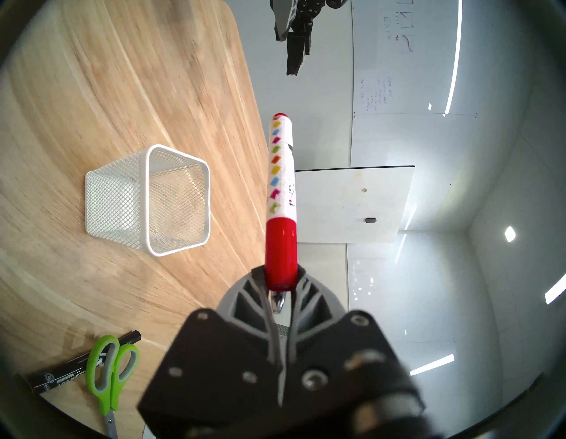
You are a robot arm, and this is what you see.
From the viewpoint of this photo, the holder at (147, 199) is 6.4 in away.
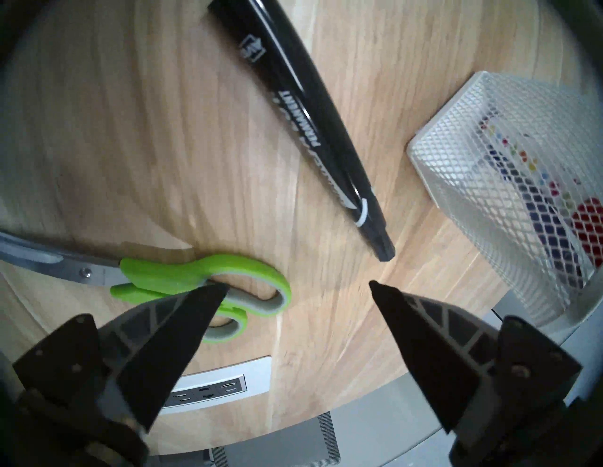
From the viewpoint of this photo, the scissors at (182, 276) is 4.4 in away.
